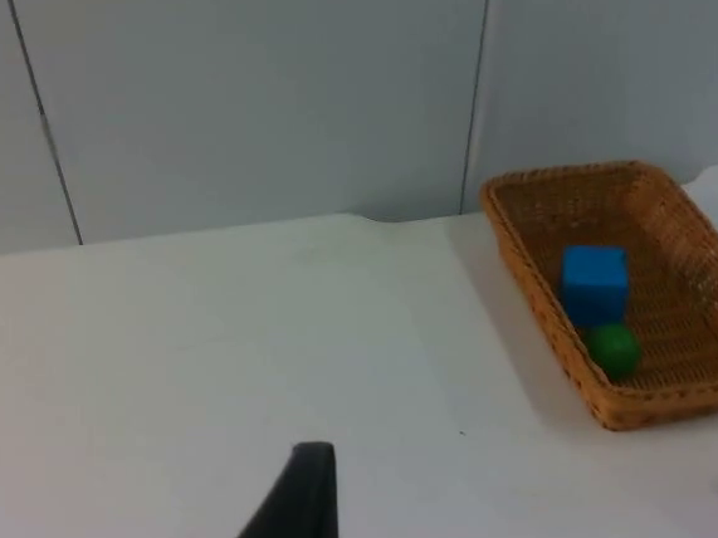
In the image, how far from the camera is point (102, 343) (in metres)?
0.66

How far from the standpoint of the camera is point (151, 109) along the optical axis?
0.69m

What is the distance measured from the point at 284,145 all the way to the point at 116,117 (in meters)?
0.15

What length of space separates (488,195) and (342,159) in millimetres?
150

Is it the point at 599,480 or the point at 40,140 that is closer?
the point at 599,480

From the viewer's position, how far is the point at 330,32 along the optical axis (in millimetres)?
679

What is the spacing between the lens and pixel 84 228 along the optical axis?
75.6 cm

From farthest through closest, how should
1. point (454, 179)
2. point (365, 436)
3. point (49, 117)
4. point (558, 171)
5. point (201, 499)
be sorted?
1. point (454, 179)
2. point (558, 171)
3. point (49, 117)
4. point (365, 436)
5. point (201, 499)

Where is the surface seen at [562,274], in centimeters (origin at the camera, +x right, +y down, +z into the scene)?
(16.9, 0.5, 64.4)

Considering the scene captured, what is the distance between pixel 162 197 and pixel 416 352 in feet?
0.97

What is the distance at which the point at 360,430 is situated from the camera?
0.59m

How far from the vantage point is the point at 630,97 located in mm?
797

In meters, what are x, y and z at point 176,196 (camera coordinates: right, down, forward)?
(-0.178, -0.071, 0.755)

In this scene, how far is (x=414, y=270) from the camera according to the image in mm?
744

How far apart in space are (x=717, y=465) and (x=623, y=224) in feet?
0.91

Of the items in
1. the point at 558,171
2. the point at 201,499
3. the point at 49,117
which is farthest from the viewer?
the point at 558,171

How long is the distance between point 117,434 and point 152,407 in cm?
3.4

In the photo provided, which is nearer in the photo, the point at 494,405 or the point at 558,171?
the point at 494,405

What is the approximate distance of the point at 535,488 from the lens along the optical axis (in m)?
0.56

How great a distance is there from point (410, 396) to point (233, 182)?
0.939 ft

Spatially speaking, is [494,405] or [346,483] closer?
[346,483]

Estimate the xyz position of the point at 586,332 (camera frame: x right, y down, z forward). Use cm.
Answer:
(19.0, 5.3, 64.9)

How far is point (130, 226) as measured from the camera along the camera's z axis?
766 millimetres
